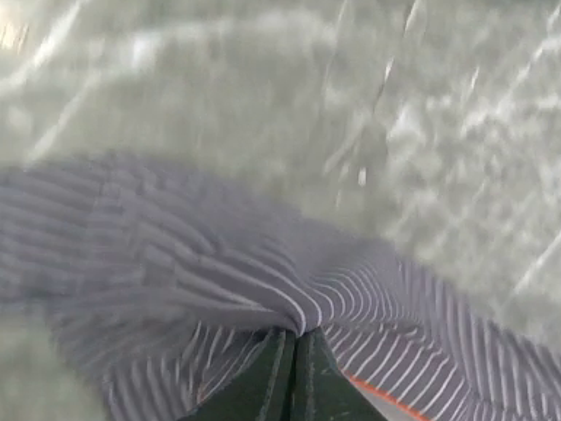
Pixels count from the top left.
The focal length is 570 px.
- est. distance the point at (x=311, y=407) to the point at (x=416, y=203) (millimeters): 241
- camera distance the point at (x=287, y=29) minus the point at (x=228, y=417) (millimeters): 188
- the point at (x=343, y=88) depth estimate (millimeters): 286
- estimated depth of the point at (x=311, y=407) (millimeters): 86
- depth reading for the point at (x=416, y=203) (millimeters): 314
